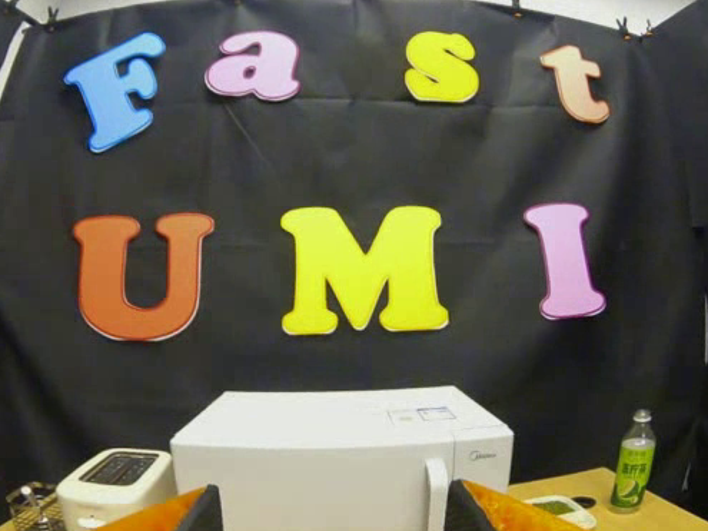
Please tell me the depth of the white microwave oven at column 341, row 483 as seen from the camera. Answer in mm.
441 mm

Distance of pixel column 521, row 314 from camera < 2000 mm? (Y/N)
Y

How much distance separates the camera from pixel column 422, row 37? Answer in mm.
972 mm

Report the depth value at pixel column 698, row 102. Answer in mm.
865 mm

Need depth of pixel column 471, row 110 from the camera. Answer in mm.
959 mm

What is the depth value of pixel column 276, row 241? Answer in mm.
884 mm

